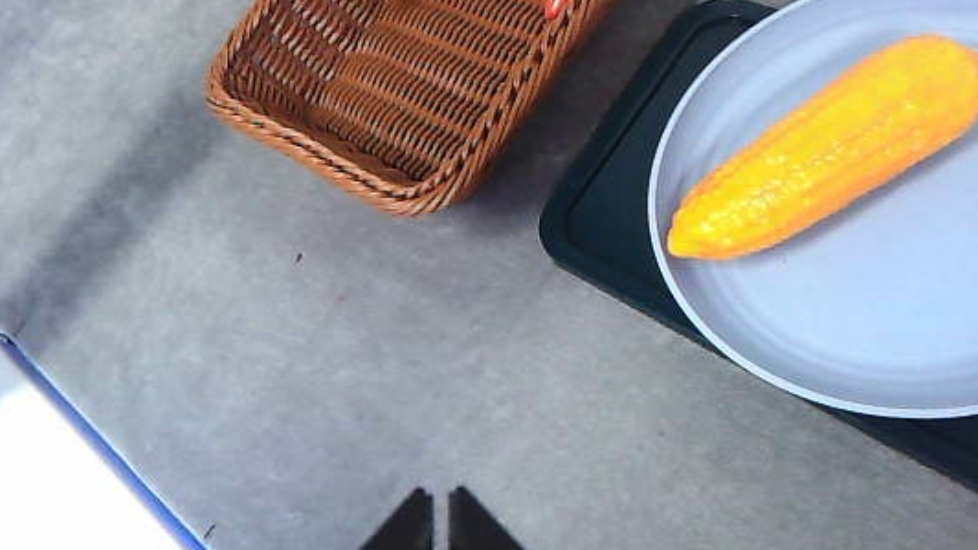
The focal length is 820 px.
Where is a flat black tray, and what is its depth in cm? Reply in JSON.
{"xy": [606, 224], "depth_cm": 40.4}
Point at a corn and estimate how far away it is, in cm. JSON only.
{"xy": [830, 145], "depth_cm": 32.4}
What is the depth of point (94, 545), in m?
0.46
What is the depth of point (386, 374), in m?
0.42
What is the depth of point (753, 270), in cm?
36.1
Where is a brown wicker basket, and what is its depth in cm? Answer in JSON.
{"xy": [441, 32], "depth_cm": 48.2}
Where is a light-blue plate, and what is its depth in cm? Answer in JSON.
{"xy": [863, 316], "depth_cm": 33.7}
